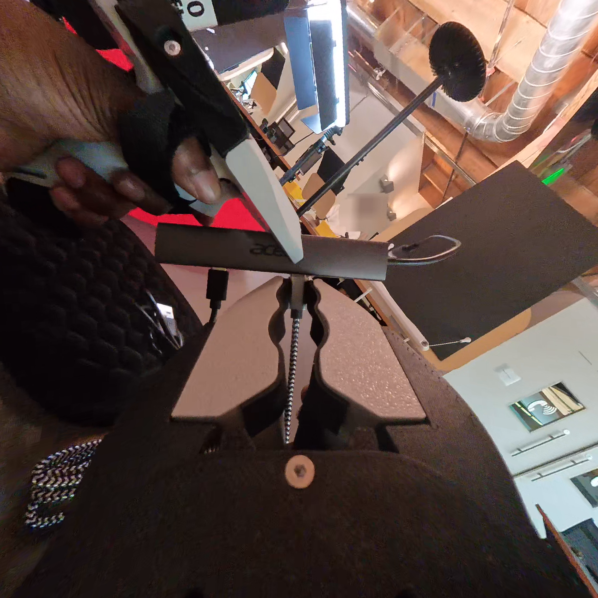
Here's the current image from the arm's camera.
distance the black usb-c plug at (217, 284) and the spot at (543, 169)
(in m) 4.0 m.
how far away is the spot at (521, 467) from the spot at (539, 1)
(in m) 5.5 m.
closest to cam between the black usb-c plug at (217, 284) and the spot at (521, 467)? The black usb-c plug at (217, 284).
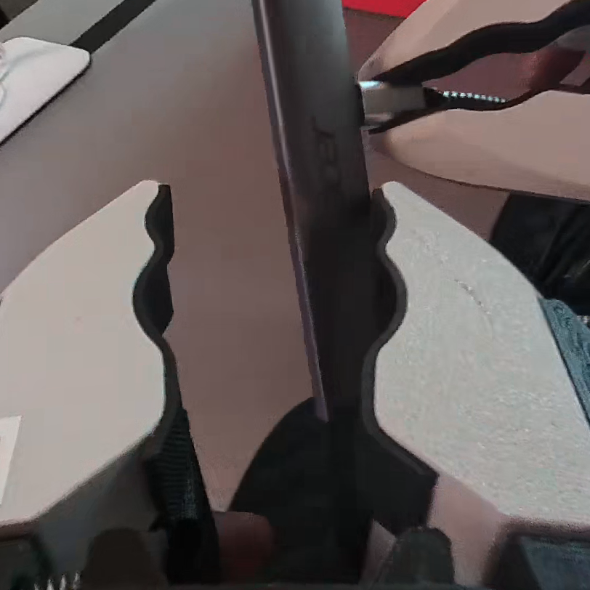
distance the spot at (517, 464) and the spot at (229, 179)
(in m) 0.3 m.
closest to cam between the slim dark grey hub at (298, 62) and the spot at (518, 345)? The spot at (518, 345).
